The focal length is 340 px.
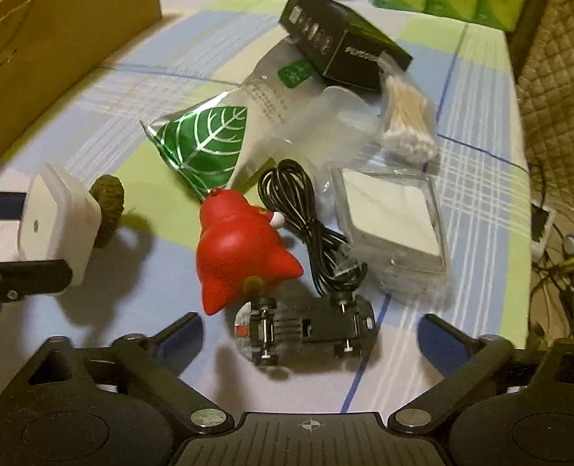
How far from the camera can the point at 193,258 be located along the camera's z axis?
0.210 metres

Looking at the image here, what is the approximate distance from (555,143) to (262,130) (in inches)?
25.06

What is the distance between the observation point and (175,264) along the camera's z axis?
20.9 cm

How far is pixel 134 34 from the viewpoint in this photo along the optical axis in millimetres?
401

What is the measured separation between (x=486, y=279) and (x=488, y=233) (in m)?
0.038

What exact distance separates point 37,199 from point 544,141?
0.777 metres

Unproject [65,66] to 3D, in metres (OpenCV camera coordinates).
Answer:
(-0.268, -0.196, 0.320)

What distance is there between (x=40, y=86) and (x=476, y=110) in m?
0.471

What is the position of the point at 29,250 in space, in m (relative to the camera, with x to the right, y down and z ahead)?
(-0.153, 0.010, 0.165)

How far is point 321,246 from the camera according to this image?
0.190 meters

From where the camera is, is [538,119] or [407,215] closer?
[407,215]

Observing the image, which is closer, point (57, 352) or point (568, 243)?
point (57, 352)

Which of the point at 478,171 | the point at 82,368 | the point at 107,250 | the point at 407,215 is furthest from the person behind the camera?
the point at 478,171

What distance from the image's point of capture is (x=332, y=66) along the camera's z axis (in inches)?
10.11

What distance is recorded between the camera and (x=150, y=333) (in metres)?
0.183

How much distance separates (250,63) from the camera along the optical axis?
13.33 inches

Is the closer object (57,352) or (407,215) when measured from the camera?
(57,352)

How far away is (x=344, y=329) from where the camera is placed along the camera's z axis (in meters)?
0.160

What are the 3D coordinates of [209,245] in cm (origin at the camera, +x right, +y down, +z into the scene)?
(-3.8, 0.6, 17.0)

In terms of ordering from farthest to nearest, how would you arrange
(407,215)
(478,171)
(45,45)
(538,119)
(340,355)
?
(538,119), (45,45), (478,171), (407,215), (340,355)

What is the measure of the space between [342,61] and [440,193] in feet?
0.429

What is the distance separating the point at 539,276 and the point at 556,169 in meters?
0.250

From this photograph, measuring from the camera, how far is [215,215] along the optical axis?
18.6cm
